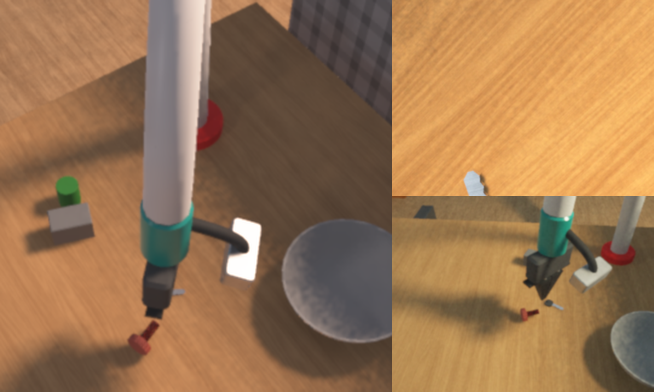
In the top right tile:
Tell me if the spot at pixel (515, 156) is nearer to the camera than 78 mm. no
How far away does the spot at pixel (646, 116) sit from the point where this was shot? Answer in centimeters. 15.4 cm
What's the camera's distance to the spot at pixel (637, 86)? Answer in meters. 0.152 m
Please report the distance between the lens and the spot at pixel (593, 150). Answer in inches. 6.2 in
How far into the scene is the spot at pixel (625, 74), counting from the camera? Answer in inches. 6.0 in
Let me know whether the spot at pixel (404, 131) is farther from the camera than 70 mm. yes
